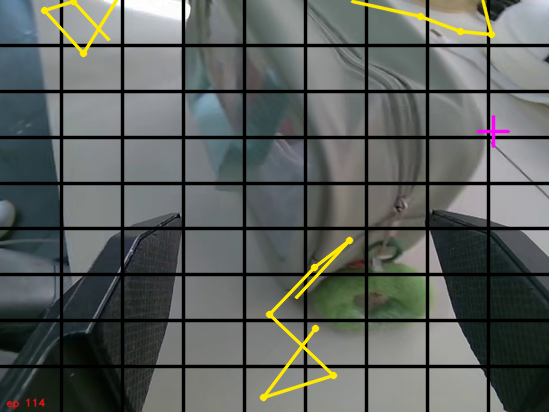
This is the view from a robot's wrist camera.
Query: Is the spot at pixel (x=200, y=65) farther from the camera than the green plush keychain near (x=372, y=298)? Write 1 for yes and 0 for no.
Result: 1
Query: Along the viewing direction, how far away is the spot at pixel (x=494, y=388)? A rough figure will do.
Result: Around 72 mm.
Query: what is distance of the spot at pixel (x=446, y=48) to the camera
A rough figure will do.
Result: It's about 459 mm away.
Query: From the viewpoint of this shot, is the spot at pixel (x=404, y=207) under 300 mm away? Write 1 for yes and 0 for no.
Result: 1
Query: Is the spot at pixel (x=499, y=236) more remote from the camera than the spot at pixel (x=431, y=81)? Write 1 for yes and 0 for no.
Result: 0
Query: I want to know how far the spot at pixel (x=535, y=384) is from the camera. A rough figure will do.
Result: Around 61 mm.
